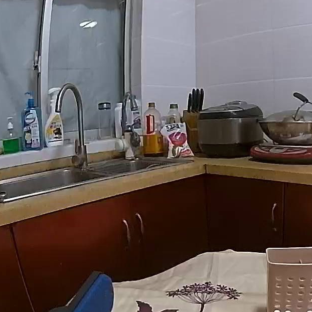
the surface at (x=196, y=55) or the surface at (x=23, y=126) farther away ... The surface at (x=196, y=55).
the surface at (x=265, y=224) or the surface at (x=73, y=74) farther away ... The surface at (x=73, y=74).
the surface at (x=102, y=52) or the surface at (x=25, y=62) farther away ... The surface at (x=102, y=52).
